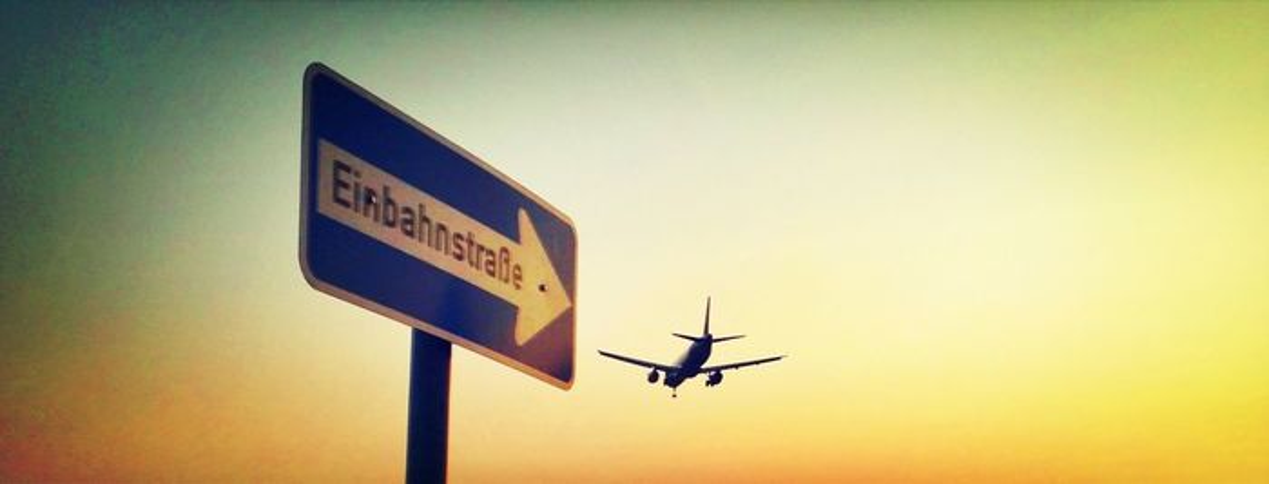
What distance is the street sign at [434, 234] from the camera at? about 2.25m
